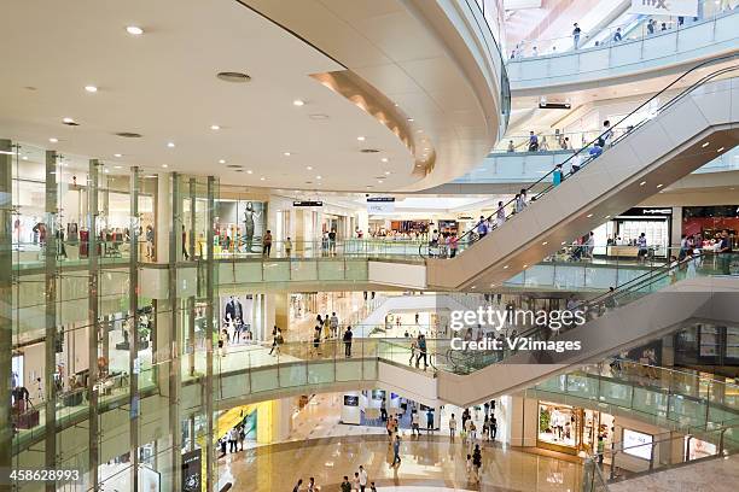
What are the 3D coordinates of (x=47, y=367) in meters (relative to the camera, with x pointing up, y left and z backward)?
(-2.45, 6.50, -11.02)

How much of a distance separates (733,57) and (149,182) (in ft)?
56.2

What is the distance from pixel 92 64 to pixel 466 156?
7.67 metres

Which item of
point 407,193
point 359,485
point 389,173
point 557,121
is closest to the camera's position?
point 389,173

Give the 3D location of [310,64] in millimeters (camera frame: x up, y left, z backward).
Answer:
(1721, 554, -5168)

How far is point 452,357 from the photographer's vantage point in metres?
17.4

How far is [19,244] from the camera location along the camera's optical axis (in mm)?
9984

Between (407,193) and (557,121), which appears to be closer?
(407,193)

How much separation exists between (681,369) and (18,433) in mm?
16879

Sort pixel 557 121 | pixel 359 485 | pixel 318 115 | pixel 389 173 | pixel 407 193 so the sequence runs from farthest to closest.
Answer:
1. pixel 557 121
2. pixel 407 193
3. pixel 359 485
4. pixel 389 173
5. pixel 318 115

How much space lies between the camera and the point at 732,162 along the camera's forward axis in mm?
13430

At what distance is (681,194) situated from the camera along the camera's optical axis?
1903cm

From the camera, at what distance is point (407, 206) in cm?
4016

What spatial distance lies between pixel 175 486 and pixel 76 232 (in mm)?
7393

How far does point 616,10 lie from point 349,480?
21650 millimetres

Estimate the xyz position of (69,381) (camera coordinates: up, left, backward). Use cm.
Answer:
(-293, 648, -1178)

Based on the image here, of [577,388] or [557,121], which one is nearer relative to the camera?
[577,388]

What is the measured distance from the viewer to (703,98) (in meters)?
10.2

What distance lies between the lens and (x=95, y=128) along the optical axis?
837cm

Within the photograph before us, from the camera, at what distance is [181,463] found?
14844 millimetres

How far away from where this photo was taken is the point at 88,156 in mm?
11695

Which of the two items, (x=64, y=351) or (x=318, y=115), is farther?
(x=64, y=351)

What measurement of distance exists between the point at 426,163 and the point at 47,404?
33.1 ft
